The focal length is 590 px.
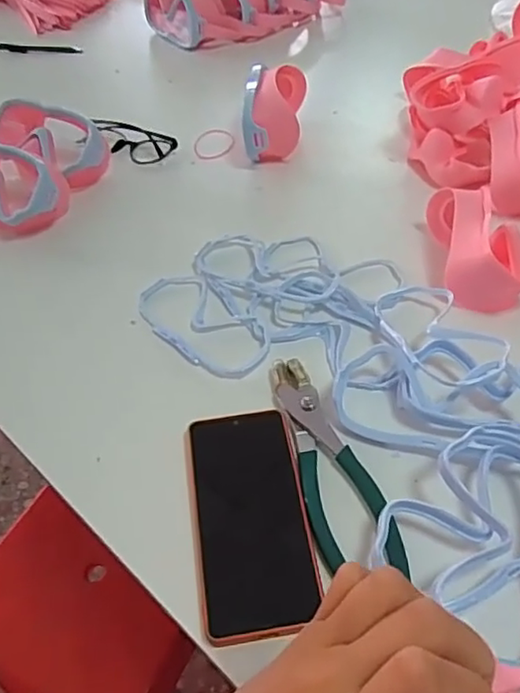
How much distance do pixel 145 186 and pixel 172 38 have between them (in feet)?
1.392

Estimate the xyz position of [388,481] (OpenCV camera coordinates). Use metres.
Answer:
(0.095, 0.101, 0.438)

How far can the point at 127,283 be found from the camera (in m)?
0.643

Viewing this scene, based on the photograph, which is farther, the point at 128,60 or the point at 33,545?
the point at 128,60

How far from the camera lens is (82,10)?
1072 millimetres

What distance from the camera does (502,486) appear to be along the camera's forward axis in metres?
0.432

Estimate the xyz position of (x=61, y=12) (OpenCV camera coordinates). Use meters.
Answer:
(-0.353, -0.595, 1.058)

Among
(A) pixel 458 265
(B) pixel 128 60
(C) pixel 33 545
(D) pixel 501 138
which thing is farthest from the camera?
(B) pixel 128 60

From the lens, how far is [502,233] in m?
0.552

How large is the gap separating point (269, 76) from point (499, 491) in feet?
1.750

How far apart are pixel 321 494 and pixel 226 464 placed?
0.261 feet

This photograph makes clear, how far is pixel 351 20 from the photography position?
1.042 meters

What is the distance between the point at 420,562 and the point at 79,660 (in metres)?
0.430

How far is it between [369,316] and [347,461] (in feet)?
0.502

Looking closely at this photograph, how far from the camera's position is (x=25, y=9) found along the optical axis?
1.065m

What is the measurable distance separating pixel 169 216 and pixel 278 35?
511 millimetres

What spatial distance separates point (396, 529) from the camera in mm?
404

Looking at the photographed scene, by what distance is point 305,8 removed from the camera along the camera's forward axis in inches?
40.92

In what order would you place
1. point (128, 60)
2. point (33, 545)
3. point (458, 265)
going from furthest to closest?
point (128, 60) > point (33, 545) > point (458, 265)

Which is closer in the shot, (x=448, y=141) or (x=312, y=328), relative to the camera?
(x=312, y=328)

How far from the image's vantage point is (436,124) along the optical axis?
0.677 meters

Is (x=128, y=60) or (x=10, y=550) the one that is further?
(x=128, y=60)

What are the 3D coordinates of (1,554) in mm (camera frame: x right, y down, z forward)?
(-312, 251, 714)
